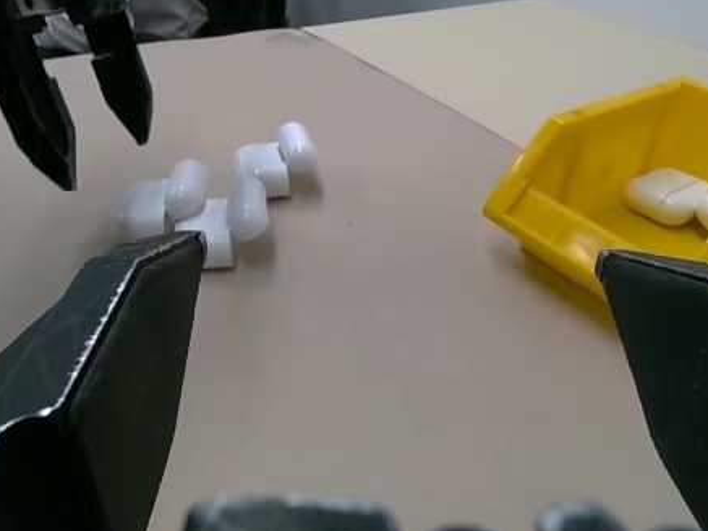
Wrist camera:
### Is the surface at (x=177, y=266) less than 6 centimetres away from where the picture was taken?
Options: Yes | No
No

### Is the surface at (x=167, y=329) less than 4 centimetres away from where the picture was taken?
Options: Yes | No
No

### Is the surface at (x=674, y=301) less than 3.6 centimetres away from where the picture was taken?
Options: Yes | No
No

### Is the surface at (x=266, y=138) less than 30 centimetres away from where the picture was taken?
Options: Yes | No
No

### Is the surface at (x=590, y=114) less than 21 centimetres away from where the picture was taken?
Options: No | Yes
No

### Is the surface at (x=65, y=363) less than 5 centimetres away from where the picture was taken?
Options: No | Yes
No

